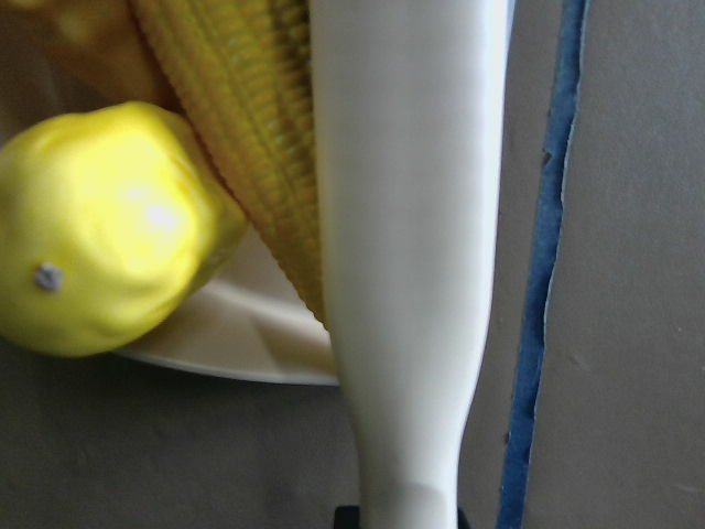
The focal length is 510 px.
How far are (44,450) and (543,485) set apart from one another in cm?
20.3

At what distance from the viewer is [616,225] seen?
0.619ft

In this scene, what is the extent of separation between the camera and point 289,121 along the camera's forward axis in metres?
0.11

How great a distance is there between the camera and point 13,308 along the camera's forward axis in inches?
4.37

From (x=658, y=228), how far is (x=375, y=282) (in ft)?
0.46

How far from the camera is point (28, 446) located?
0.21m

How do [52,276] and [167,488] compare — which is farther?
[167,488]

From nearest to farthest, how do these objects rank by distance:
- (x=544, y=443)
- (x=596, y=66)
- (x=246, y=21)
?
(x=246, y=21), (x=596, y=66), (x=544, y=443)

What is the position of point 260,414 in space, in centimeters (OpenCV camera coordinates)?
(-3.7, 6.1, 20.3)

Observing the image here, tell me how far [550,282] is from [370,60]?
127 mm

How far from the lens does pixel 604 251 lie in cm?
19.0

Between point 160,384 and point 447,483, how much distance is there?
0.13m

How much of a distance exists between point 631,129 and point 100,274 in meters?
0.18

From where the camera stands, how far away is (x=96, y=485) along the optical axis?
8.21 inches

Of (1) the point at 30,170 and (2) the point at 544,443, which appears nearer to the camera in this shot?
(1) the point at 30,170

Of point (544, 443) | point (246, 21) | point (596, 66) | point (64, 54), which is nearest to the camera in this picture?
point (246, 21)

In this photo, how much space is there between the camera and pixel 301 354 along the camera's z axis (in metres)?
0.19

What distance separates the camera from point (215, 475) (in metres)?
0.21

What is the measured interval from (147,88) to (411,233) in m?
0.08

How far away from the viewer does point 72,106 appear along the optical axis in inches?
6.99

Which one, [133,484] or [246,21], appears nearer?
[246,21]

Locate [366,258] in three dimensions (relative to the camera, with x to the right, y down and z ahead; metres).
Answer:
(0.002, -0.001, 0.103)

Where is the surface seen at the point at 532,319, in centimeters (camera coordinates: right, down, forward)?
(6.8, 2.1, 19.4)
